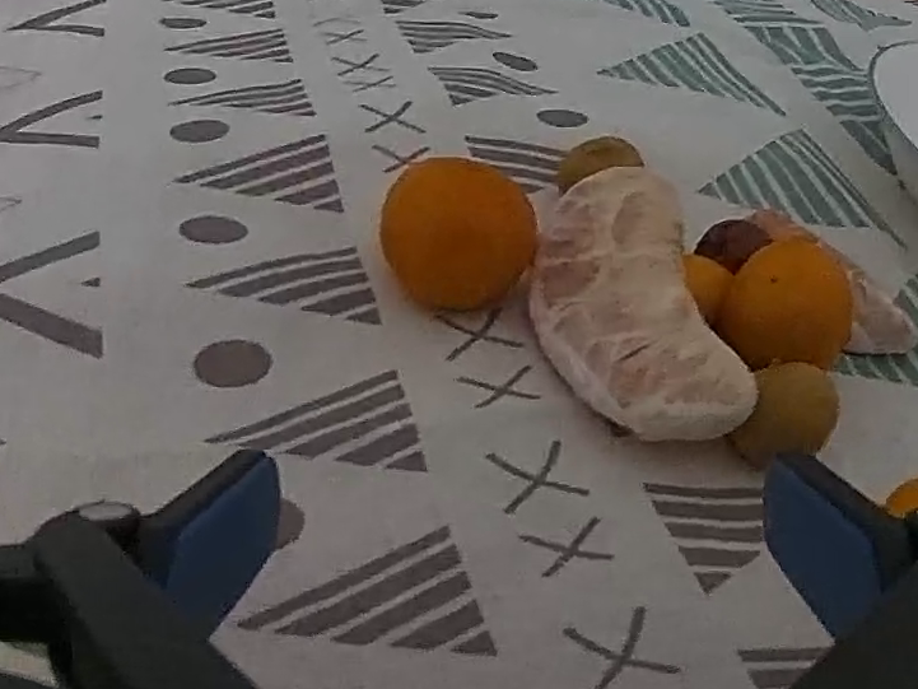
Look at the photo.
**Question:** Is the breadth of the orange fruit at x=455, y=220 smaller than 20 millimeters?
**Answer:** no

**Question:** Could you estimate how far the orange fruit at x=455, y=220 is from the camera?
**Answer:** approximately 234 millimeters

